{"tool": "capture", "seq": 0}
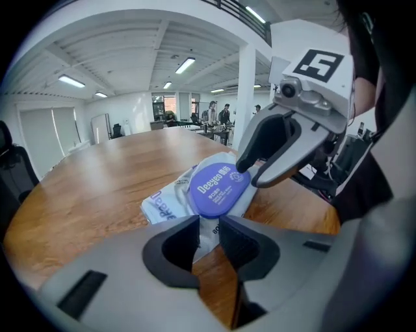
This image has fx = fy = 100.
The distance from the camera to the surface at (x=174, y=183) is 6.2 inches.
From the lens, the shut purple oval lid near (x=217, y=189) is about 5.3 inches away.
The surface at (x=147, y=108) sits 169.5 inches from the camera.
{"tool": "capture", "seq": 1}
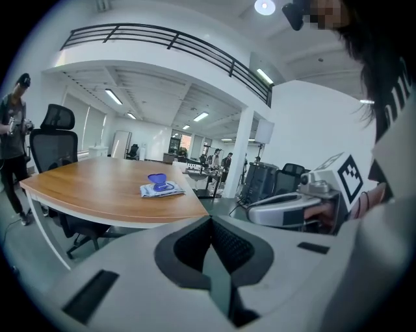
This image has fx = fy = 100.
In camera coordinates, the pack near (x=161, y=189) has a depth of 18.0 inches.
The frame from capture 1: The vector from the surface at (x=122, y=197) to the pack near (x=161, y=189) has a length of 7.3 inches.
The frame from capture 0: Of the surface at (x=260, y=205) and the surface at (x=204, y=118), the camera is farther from the surface at (x=204, y=118).
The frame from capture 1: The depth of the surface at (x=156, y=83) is 78.9 inches.
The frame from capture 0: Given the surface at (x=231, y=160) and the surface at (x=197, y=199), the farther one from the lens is the surface at (x=231, y=160).
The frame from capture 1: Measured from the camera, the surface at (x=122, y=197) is 13.0 inches away.
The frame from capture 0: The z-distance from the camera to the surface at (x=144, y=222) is 4.4 inches.
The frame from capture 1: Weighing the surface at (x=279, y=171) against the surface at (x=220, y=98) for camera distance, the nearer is the surface at (x=279, y=171).
